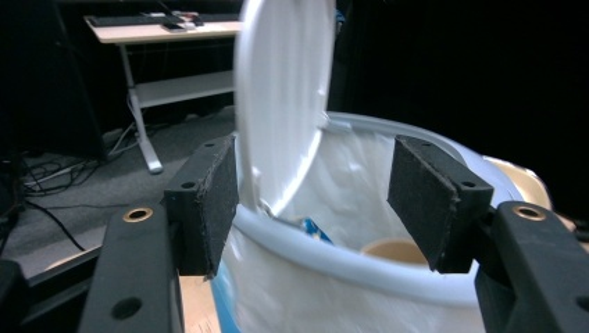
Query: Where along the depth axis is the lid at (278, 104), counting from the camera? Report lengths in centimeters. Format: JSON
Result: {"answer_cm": 19.0}
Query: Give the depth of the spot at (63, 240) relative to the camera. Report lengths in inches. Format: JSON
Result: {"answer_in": 49.9}
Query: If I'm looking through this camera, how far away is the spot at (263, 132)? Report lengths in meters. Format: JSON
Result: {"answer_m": 0.172}
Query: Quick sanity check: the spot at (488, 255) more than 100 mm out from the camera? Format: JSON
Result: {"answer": false}
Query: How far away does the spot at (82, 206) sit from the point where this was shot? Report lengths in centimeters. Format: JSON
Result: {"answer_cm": 144.5}
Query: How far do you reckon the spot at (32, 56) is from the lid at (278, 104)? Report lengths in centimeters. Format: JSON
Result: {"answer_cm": 164.9}
